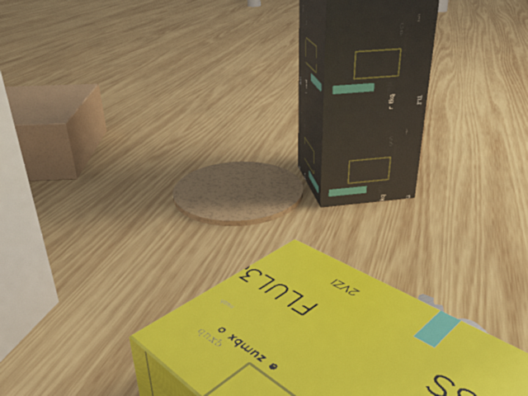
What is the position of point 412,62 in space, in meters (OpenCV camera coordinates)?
(0.090, -0.082, 0.324)

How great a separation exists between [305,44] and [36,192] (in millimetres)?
219

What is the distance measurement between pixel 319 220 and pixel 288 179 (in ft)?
0.184

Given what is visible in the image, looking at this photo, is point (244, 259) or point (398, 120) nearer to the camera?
point (244, 259)

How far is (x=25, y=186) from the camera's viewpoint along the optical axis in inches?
9.68

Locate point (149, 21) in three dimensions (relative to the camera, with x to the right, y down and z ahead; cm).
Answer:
(-21.5, -33.3, 101.4)

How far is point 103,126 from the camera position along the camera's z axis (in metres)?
0.487

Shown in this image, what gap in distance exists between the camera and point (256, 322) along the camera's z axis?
0.204 metres

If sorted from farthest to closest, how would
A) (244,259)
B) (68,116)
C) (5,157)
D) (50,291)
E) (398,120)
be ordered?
(68,116) → (398,120) → (244,259) → (50,291) → (5,157)

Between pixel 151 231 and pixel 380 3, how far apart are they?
0.633 feet

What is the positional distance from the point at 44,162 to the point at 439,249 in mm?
285

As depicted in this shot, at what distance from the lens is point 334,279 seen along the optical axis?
22.7 cm

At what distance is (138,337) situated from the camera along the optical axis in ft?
0.652

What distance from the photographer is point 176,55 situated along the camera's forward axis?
76.1 cm

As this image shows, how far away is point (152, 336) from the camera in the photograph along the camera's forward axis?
7.83 inches

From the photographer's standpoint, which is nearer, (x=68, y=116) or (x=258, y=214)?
(x=258, y=214)

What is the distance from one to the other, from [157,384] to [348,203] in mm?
203

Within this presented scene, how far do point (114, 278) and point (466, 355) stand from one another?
188 mm

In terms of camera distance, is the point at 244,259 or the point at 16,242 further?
the point at 244,259

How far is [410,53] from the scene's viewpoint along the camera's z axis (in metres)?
0.322

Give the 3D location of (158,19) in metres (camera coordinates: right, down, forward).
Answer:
(-0.201, -0.341, 1.028)

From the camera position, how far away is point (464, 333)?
0.644 ft

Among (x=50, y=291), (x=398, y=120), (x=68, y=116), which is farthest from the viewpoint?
(x=68, y=116)
